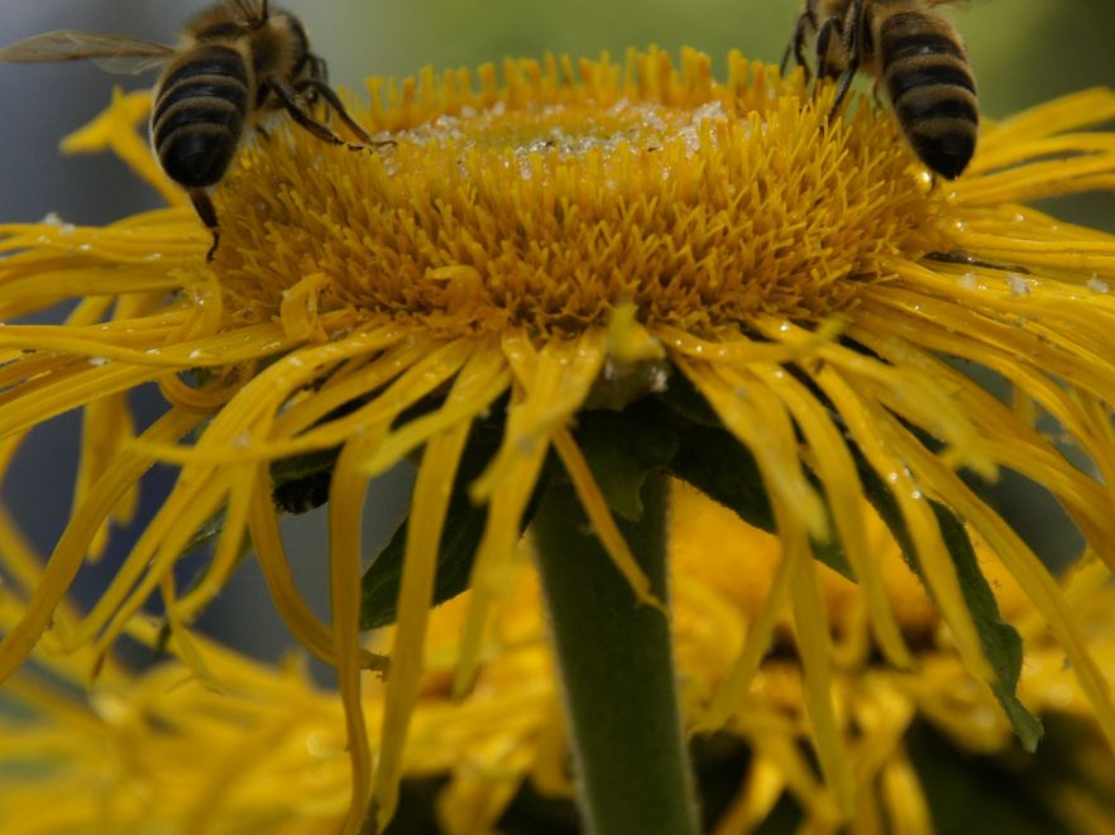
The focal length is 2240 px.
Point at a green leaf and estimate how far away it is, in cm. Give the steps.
Pixel: (975, 599)
Edges: (853, 454), (1041, 743)
Size in the image = sqrt((1041 - 853)^2 + (743 - 454)^2) = 345 px
Physical size: about 1.7 cm
Distance = focal length * physical size / size in the image = 2240 * 1.7 / 345 = 11.0 cm
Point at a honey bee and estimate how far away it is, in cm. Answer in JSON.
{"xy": [216, 72], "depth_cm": 13.3}
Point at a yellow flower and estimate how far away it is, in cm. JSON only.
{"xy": [570, 322], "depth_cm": 11.2}
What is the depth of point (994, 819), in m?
0.149
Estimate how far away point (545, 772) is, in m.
0.142
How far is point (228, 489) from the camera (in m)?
0.106
